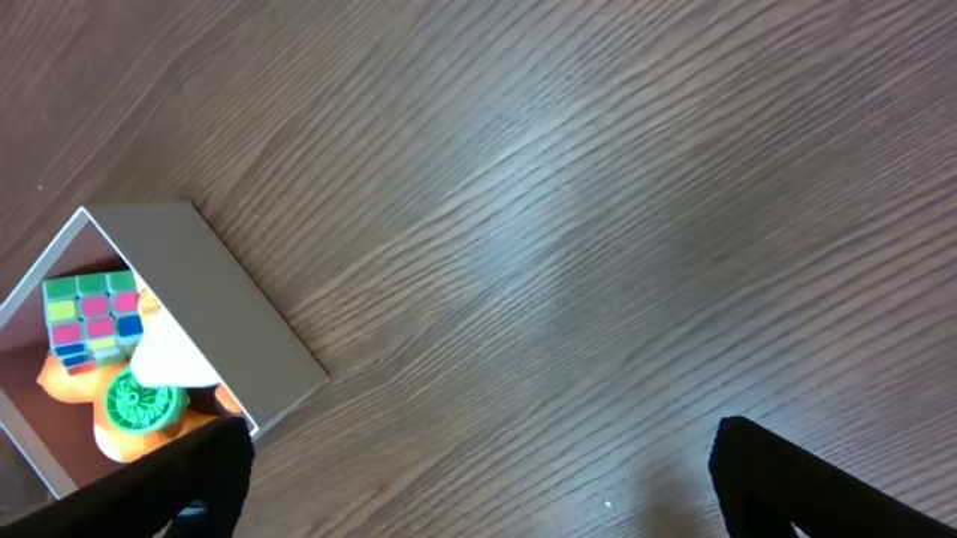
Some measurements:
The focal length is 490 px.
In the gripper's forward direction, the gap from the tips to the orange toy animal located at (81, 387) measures 9.2 inches.
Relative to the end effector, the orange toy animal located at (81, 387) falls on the left.
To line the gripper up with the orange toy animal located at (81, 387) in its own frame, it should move 12.3 inches left and 6.9 inches down.
